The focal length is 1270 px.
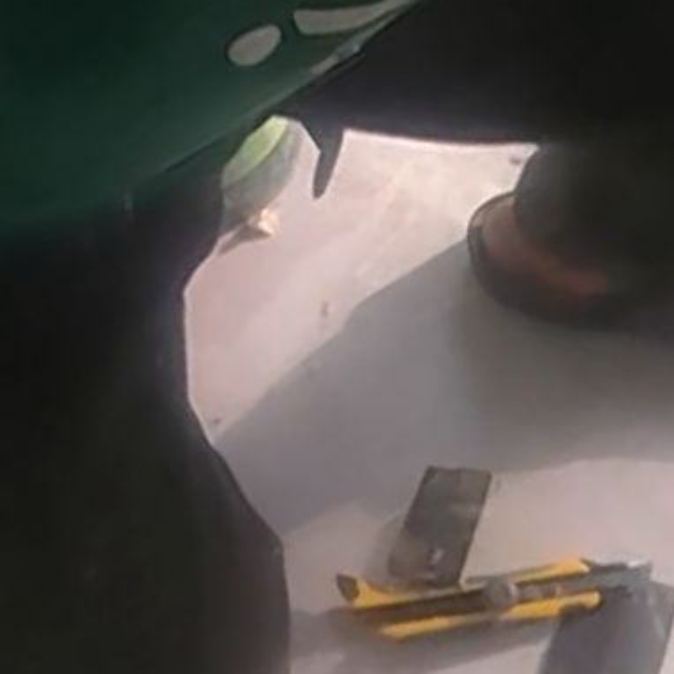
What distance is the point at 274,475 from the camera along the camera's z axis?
809mm

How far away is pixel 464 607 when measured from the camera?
2.445 ft

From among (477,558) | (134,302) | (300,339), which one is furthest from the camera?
(300,339)

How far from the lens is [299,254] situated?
0.879m

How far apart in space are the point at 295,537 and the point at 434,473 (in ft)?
0.312

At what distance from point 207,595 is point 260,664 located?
5.1 cm

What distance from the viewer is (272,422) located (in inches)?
32.56

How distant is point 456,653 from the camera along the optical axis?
75.4cm

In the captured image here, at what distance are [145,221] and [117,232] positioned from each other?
1.5 cm

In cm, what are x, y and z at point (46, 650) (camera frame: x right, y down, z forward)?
(-14.0, 15.2, 62.0)

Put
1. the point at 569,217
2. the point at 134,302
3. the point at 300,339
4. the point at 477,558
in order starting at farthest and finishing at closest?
the point at 300,339 > the point at 477,558 > the point at 569,217 > the point at 134,302

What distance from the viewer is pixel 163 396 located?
639 mm

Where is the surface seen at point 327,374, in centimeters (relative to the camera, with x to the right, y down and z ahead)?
(-0.6, 2.5, 84.0)

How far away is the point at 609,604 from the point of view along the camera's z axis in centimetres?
74.9

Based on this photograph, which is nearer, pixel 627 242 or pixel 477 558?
pixel 627 242

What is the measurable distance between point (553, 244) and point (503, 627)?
0.231 meters

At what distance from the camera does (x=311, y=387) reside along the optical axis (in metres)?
0.837

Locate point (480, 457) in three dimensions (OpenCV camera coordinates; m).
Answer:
(0.090, 0.076, 0.791)

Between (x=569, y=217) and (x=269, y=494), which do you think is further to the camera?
(x=269, y=494)

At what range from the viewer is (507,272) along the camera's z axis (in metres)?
0.796

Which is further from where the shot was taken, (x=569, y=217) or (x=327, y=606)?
(x=327, y=606)

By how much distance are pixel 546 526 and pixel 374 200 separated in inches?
10.41

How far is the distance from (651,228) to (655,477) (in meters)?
0.227
